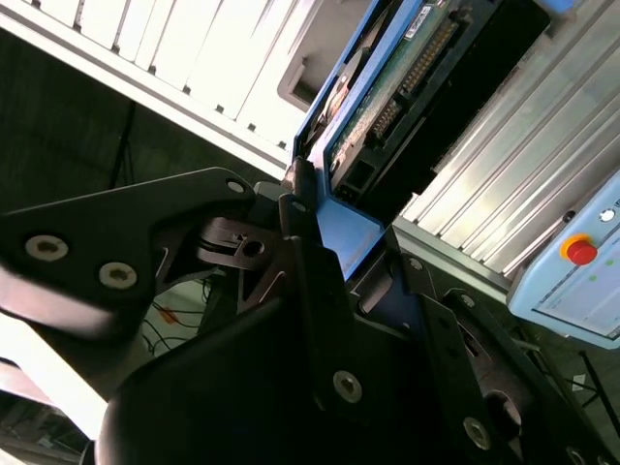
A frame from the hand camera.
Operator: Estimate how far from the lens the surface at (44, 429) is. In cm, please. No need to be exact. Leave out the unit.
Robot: 190
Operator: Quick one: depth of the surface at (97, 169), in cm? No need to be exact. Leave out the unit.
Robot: 133
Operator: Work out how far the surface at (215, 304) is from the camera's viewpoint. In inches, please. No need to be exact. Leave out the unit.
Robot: 48
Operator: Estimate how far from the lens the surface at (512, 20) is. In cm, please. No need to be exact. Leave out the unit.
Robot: 10
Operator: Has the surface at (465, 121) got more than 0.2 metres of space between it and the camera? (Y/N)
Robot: N
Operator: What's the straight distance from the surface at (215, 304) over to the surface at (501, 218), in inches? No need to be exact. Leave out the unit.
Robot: 37
